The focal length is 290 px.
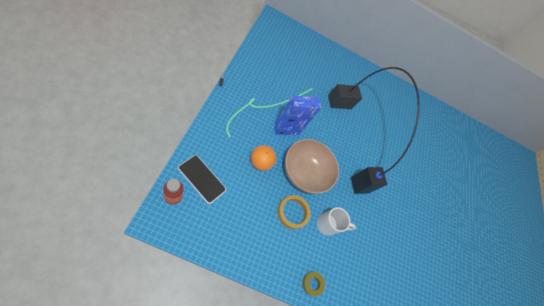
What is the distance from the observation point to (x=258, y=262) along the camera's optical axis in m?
0.777

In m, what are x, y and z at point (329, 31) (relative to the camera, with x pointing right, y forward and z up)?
(0.244, 1.206, 0.513)

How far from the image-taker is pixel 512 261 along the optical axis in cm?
104.7

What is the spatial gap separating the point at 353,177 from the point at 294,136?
0.793ft

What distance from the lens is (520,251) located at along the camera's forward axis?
1079 mm

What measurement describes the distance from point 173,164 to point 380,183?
619 mm

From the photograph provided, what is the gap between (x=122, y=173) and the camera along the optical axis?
1.573 m

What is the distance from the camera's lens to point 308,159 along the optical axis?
950 mm

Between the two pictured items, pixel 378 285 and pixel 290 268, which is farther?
pixel 378 285

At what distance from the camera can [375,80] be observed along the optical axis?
1.219 m

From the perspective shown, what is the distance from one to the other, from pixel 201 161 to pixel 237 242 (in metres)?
0.251

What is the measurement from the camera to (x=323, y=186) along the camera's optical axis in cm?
90.1

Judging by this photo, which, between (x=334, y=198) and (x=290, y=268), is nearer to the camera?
(x=290, y=268)

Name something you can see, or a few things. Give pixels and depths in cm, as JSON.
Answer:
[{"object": "mug", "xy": [336, 220], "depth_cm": 88.5}, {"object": "phone", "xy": [202, 179], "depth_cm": 81.3}, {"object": "box", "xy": [297, 115], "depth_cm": 85.1}]

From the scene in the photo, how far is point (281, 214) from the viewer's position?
826mm

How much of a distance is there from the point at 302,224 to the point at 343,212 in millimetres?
124

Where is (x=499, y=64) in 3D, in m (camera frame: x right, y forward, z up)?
(0.856, 1.078, 0.335)

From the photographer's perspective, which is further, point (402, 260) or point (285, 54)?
point (285, 54)
